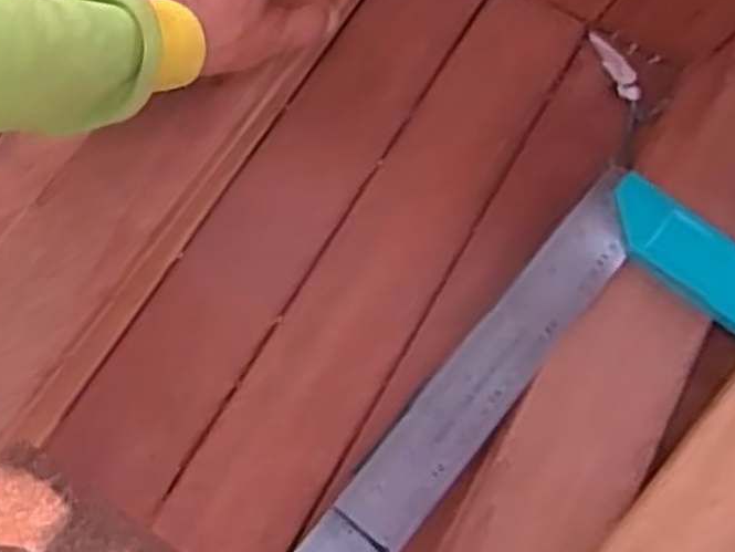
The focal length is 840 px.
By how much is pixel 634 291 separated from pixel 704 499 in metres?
0.106

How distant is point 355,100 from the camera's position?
54.2cm

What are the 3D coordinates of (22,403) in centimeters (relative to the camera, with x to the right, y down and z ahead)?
(-17.1, 6.5, 40.0)

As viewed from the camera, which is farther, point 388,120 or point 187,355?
point 388,120

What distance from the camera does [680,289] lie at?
514 millimetres

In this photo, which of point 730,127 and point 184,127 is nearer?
point 184,127

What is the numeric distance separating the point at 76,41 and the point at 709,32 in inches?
15.50

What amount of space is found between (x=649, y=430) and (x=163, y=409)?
9.69 inches

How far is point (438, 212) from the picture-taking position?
52.9 centimetres

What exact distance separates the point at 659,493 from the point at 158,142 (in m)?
0.304

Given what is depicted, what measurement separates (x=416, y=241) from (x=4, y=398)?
0.824ft

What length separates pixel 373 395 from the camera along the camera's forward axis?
1.601 feet

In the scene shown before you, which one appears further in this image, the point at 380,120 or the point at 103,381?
the point at 380,120

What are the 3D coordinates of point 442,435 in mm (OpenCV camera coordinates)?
(33, 80, 468)

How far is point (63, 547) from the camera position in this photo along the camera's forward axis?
1.169 m

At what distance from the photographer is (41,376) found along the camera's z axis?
0.407 m

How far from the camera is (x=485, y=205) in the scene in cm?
53.9

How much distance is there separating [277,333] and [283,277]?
33 millimetres

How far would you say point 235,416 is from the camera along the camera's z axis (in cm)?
46.1

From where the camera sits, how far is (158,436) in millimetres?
446

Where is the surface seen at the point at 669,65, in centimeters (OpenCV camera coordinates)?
(18.1, -13.6, 59.9)
